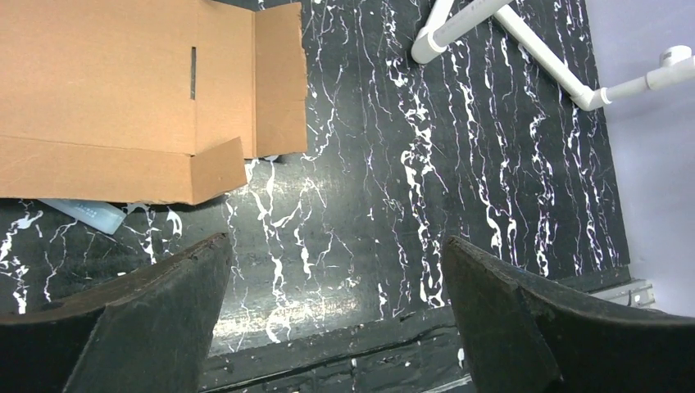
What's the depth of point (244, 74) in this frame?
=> 39.8 cm
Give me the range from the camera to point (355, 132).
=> 45.4 cm
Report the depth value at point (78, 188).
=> 28.7 cm
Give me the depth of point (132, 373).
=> 8.0 cm
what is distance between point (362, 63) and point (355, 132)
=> 9.8 cm
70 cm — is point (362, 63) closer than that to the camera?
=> Yep
